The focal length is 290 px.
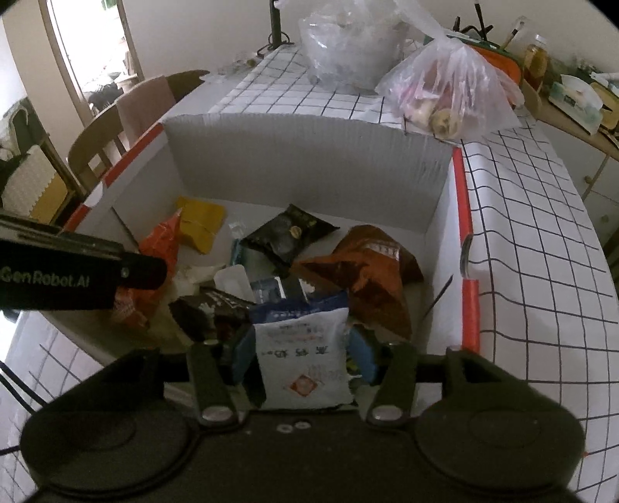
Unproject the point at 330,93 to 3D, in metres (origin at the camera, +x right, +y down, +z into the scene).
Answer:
(0.048, -0.316, 0.467)

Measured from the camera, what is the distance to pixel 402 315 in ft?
0.563

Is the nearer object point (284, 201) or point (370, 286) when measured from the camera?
point (370, 286)

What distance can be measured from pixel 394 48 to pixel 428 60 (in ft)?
0.374

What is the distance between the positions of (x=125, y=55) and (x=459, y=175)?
308.1cm

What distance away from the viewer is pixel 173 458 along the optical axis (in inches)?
1.56

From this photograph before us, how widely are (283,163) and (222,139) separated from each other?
0.208ft

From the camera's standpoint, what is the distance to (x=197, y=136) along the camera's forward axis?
9.64 inches

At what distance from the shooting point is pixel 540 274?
23.2cm

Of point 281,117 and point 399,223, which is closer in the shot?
point 281,117

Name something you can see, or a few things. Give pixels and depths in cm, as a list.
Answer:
- black packet (288,231): 23.8 cm
- brown packet (363,271): 17.3 cm
- white-and-blue packet (302,360): 16.5 cm

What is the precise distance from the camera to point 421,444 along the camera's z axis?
44 millimetres

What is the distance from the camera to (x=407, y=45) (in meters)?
0.415

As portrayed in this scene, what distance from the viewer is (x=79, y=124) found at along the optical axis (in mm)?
1354

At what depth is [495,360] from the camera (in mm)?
191

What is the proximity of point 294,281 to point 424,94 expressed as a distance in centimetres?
34.4

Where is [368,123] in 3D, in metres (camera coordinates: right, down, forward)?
(0.048, -0.106, 0.197)

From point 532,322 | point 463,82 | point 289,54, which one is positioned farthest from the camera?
point 289,54
